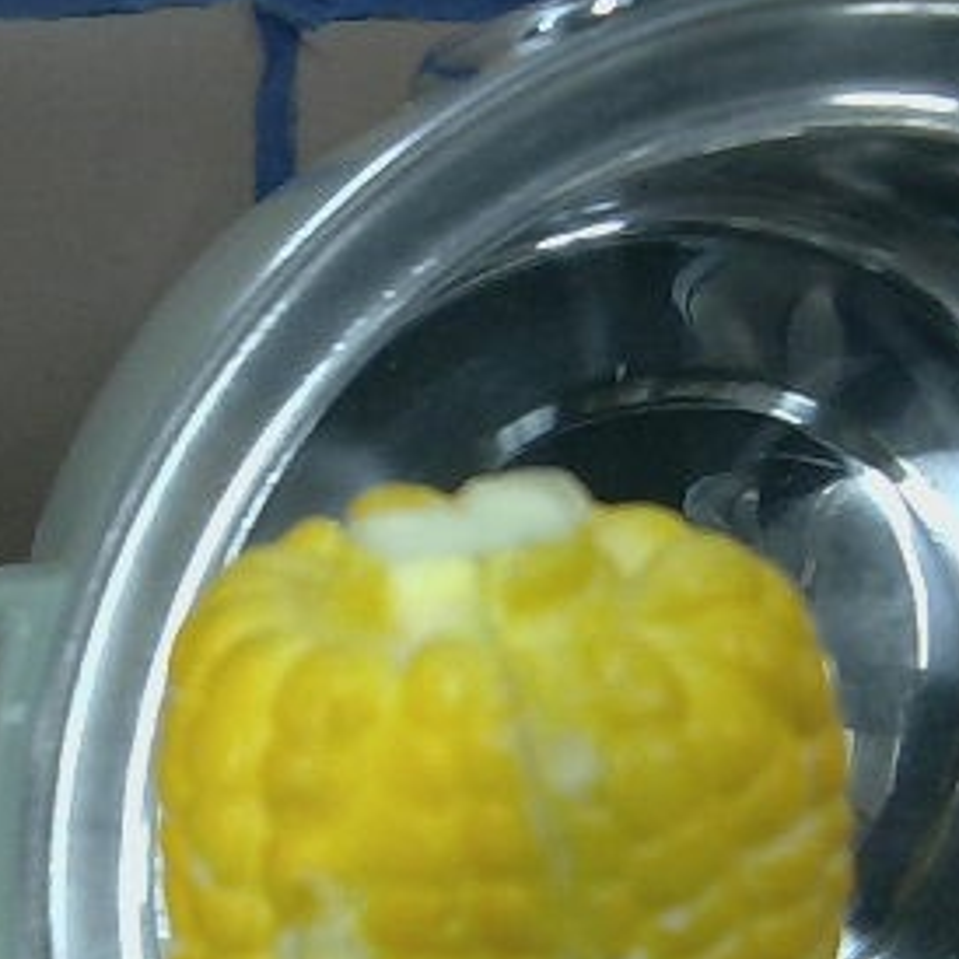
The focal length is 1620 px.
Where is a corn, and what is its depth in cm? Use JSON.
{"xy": [502, 831], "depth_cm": 9.9}
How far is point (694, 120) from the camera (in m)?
0.215
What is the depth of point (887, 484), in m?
0.319
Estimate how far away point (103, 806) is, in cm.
20.1
